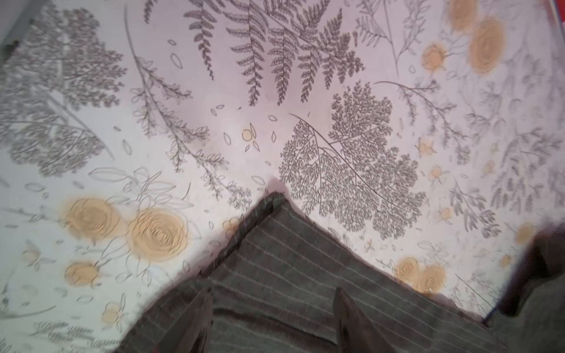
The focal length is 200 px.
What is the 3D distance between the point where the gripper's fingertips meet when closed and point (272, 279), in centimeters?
7.5

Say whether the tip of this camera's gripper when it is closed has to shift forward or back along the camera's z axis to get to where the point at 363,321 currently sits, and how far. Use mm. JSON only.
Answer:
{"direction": "back", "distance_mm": 24}

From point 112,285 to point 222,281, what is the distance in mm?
79

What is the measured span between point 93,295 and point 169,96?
14.2 centimetres

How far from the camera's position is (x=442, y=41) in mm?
158

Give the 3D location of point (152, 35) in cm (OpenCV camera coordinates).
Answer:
(-7.1, -8.2, 11.5)

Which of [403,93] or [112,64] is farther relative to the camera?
[403,93]

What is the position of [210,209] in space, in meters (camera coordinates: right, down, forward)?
(-0.047, 0.017, 0.146)

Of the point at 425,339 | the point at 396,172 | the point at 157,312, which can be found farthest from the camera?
the point at 425,339

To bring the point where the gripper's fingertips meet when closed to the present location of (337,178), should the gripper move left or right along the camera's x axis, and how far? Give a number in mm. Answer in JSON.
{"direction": "right", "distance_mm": 54}

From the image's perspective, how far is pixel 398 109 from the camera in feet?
0.54

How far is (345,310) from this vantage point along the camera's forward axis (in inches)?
3.08

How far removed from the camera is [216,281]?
0.15 meters

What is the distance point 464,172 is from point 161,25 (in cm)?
27.7

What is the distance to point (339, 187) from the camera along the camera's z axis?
167 millimetres

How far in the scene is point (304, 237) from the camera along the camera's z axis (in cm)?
16.6

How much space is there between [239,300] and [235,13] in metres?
0.19

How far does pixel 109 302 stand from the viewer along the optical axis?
0.14m

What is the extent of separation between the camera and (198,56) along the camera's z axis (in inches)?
4.81

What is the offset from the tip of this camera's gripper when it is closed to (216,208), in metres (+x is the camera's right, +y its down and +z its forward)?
(-0.043, -0.035, 0.053)

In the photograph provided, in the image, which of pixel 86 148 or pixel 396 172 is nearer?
pixel 86 148

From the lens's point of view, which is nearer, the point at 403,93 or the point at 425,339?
the point at 403,93

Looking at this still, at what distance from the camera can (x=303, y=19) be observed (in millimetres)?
131

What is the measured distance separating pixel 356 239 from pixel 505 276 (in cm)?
24.1

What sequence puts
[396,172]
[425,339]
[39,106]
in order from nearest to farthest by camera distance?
[39,106]
[396,172]
[425,339]

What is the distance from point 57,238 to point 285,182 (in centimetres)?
15.6

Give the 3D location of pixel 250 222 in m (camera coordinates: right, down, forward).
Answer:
(-0.018, 0.027, 0.153)
